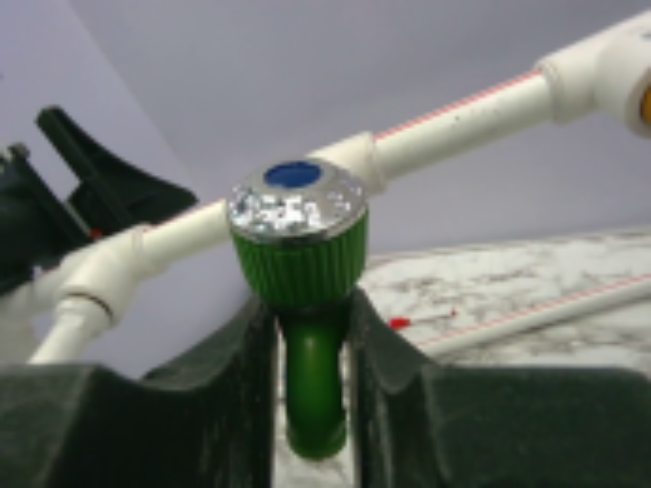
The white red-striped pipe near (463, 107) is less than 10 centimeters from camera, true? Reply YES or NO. NO.
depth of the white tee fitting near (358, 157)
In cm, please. 19.9
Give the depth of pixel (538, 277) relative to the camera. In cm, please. 60.2
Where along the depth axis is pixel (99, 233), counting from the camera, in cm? 27.8
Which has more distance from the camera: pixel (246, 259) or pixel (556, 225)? pixel (556, 225)
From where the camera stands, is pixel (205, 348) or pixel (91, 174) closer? pixel (205, 348)
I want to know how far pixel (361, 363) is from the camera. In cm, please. 8.3
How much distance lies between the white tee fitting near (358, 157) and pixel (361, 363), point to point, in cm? 13.5
